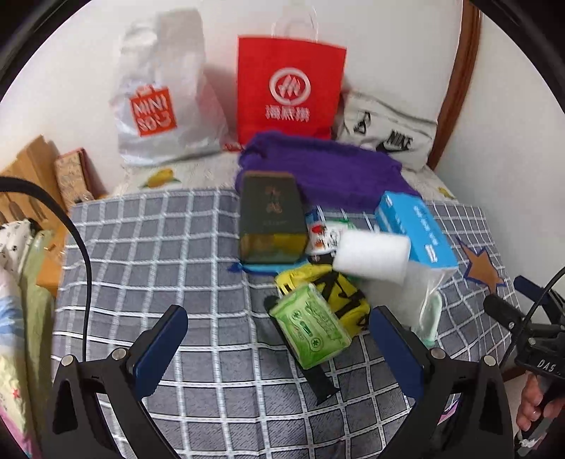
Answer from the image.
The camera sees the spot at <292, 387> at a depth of 0.184 meters.
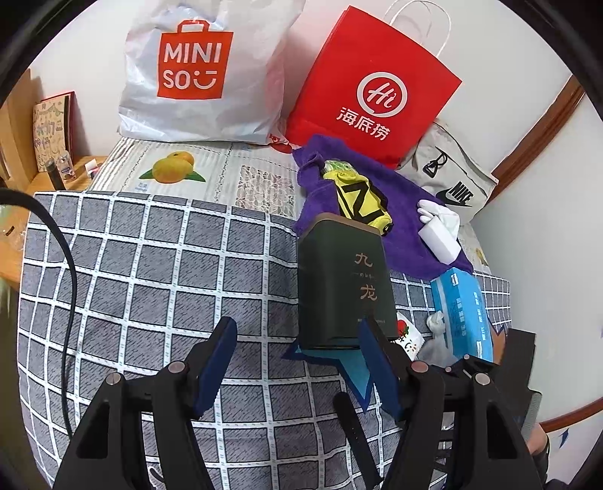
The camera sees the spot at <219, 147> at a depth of 0.302 meters.
